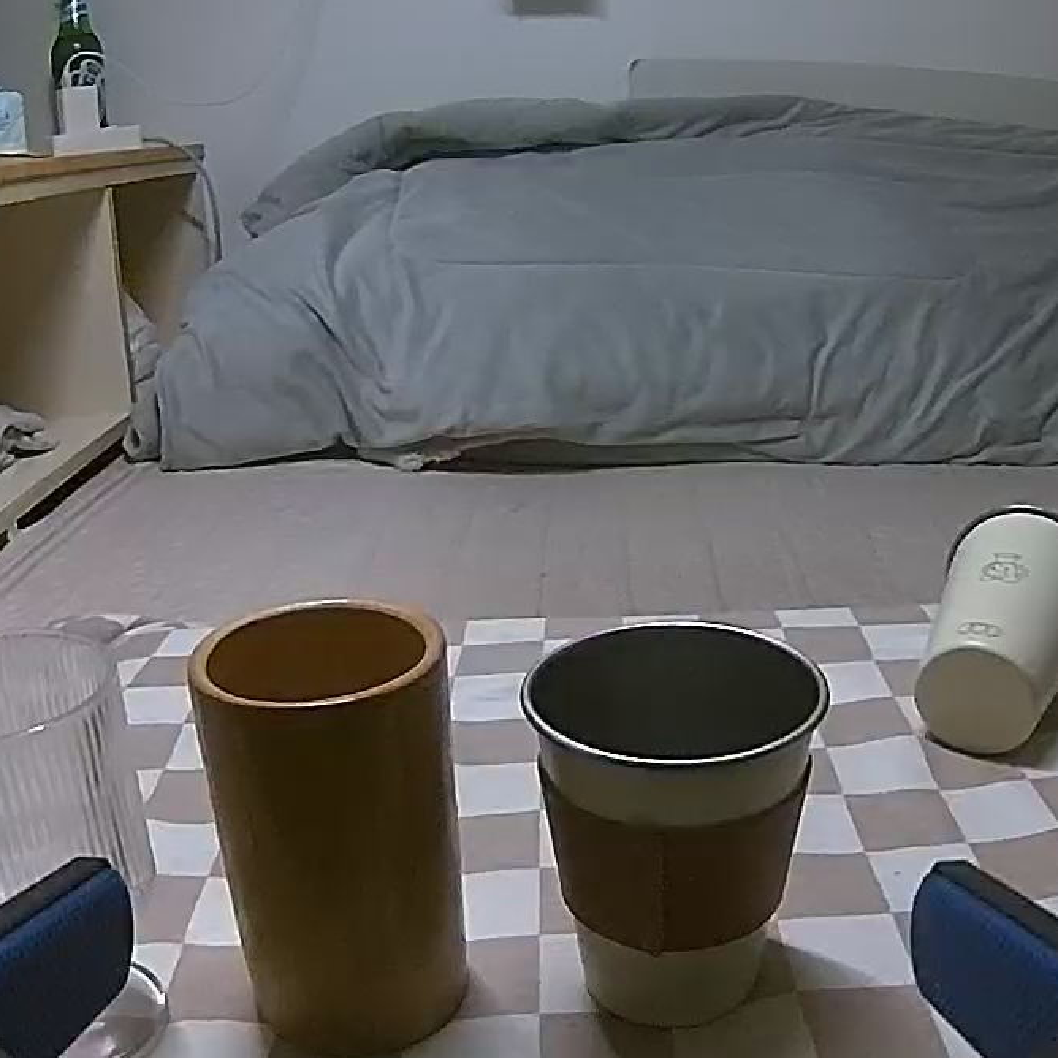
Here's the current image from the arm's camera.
<question>Tell me the actual length of the wooden tumbler located at (327,735). Use mm.</question>
<answer>134</answer>
<question>Need the closer of the wooden tumbler located at (327,735) and the grey duvet located at (775,277) to the camera.</question>
<answer>wooden tumbler</answer>
<question>In this image, is the wooden tumbler located at (327,735) narrower than 30 mm? Write 1 for yes and 0 for no.</question>
<answer>0</answer>
<question>How long would a straight line from the grey duvet located at (775,277) to the wooden tumbler located at (327,735) be (mm)?</question>
<answer>986</answer>
